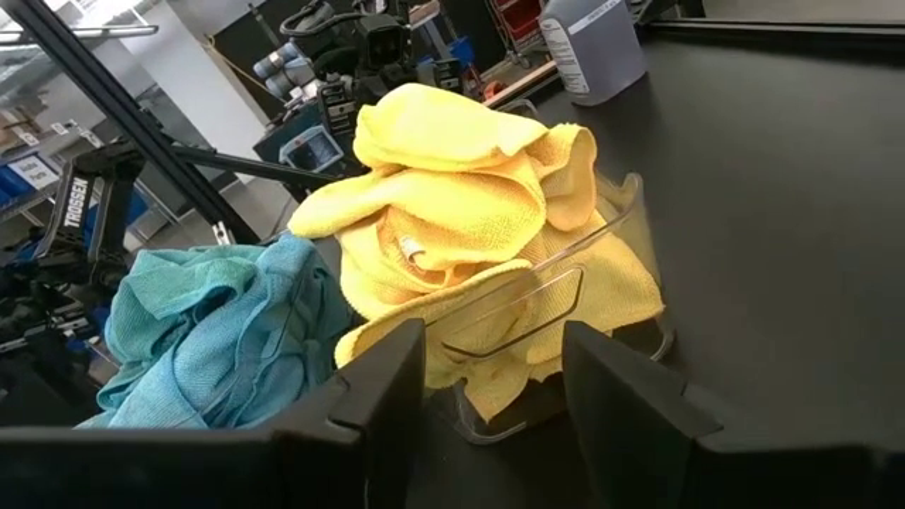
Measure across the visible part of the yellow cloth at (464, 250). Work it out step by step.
Actual size ≈ 21.3 cm
Edges: (395, 89), (524, 386)
Apparent size = √((524 - 395)² + (386 - 89)²) = 324 px
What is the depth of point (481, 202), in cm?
24.3
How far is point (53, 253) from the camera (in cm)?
78.8
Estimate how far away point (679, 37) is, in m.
0.633
